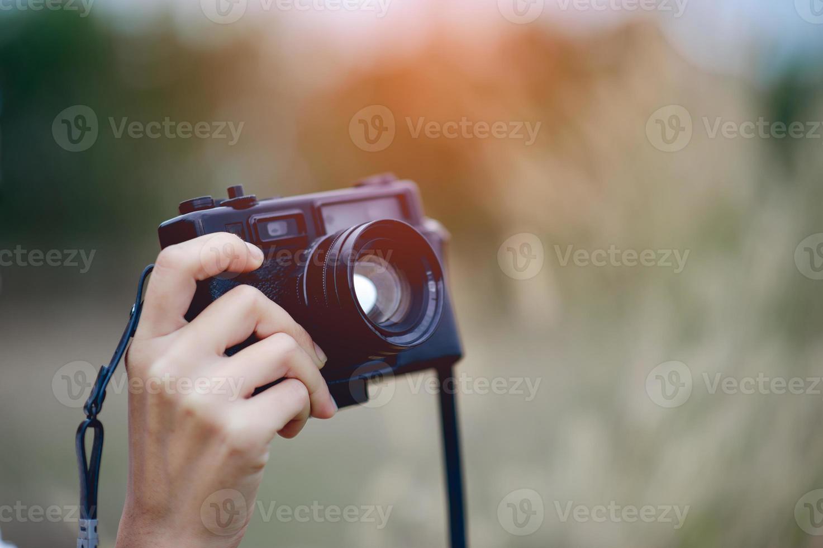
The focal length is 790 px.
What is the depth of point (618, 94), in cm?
47.1
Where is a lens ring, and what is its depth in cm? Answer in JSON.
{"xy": [389, 290], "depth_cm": 34.4}
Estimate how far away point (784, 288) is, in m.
0.45
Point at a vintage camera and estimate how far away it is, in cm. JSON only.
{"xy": [341, 275], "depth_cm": 30.4}
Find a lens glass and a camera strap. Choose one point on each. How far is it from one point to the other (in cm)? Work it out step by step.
Lens glass: pixel (381, 290), depth ≈ 34.4 cm
Camera strap: pixel (96, 428), depth ≈ 29.4 cm
Gap across the image ≈ 11.5 cm
Depth gap = 34.4 - 29.4 = 5.0 cm
Straight-line distance = √(gap across the image² + depth gap²) = √(11.5² + 5.0²) = 12.5 cm
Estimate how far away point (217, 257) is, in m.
0.28
